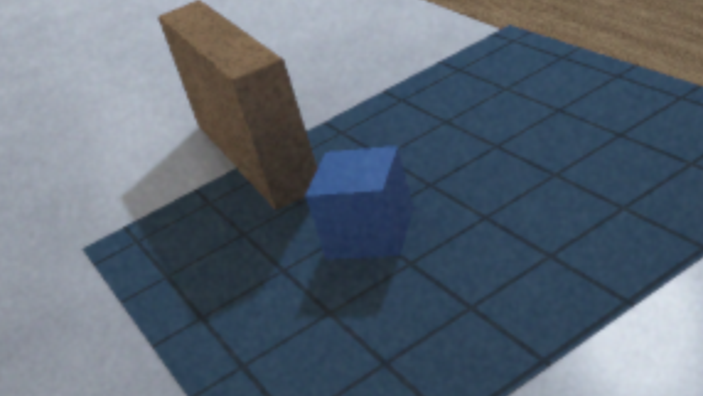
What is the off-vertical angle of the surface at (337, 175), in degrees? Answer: 90 deg.
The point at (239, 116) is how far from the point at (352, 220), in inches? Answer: 3.6 inches.
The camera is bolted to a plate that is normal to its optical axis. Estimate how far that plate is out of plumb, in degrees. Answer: 32 deg.
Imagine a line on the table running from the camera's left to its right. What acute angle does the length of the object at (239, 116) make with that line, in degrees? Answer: 63 deg.
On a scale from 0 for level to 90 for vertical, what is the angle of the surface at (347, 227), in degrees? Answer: 90 deg.
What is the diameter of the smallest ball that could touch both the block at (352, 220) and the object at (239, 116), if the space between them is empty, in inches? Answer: 1.2 inches.
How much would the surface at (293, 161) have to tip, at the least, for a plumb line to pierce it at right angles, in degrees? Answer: 90 deg.
